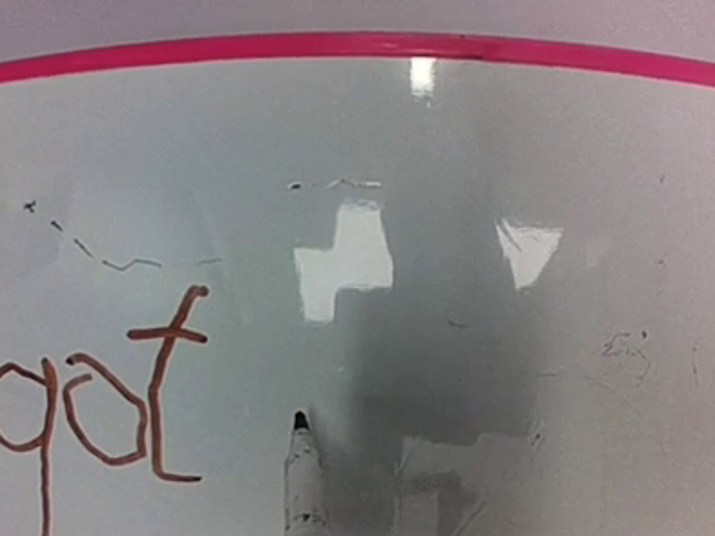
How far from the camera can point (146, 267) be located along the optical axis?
0.152m

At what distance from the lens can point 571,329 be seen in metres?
0.141

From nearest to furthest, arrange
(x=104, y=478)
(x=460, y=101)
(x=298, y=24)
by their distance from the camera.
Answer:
(x=460, y=101) → (x=104, y=478) → (x=298, y=24)

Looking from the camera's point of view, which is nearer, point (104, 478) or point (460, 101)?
point (460, 101)

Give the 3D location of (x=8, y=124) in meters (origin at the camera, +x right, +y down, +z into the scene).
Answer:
(-0.094, -0.041, 0.151)

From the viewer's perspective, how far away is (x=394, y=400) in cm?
15.0

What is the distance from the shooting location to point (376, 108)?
13.9cm

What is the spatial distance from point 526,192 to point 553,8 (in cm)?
35.8

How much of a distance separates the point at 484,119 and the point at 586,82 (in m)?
0.025

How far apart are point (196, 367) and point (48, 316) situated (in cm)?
4.6

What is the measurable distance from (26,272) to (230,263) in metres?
0.061

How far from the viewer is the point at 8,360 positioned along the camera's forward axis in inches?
6.38

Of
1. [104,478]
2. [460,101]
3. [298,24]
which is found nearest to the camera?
[460,101]

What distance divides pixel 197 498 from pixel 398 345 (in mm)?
71

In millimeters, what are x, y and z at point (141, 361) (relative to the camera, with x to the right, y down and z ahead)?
(-57, 24, 156)

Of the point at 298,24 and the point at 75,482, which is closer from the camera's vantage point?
the point at 75,482

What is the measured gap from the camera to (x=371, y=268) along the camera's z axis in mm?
145

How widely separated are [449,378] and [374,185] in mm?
49

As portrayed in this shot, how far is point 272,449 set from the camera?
6.13 inches

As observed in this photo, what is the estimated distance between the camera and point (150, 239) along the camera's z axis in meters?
0.151

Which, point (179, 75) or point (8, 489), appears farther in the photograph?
point (8, 489)

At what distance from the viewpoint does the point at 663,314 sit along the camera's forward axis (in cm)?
13.8

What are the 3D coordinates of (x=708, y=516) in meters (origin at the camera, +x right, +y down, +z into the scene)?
(0.097, 0.065, 0.143)
